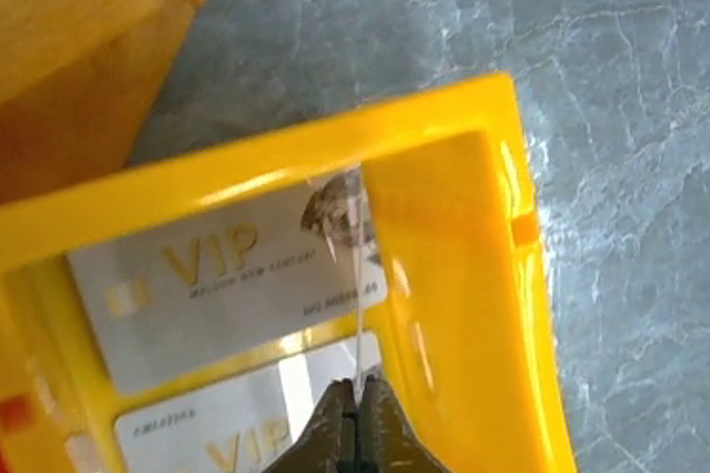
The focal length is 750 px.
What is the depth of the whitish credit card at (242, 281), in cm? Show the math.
Real size ≈ 8.4 cm
Edges: (92, 326), (374, 242)
Size in the image = √((374 − 92)² + (326 − 242)²) = 294 px
Distance = focal length × real size ÷ size in the image = 750 × 8.4 ÷ 294 = 21.4 cm
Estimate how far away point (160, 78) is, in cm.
19.0
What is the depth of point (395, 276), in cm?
22.9
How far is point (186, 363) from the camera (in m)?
0.21
